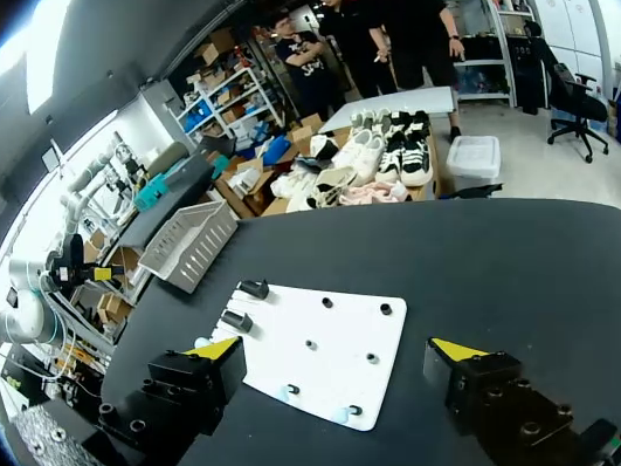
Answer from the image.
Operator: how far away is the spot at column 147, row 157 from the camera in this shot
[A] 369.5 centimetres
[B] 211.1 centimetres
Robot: [A]
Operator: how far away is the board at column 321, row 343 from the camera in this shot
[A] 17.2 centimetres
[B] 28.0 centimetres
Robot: [B]
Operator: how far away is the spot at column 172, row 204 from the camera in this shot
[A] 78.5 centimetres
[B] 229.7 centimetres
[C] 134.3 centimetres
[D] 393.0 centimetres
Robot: [C]
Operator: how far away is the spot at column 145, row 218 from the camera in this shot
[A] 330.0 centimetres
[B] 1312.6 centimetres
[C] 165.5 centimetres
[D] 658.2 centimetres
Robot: [C]
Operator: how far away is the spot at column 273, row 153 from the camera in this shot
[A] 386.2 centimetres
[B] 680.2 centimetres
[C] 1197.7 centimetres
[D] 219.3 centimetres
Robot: [D]
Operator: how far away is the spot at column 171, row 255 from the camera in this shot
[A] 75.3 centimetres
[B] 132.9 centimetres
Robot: [A]
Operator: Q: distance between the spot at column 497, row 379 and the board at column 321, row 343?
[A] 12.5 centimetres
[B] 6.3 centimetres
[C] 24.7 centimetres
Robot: [C]
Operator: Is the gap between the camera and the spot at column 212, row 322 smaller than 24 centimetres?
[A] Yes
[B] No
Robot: [B]
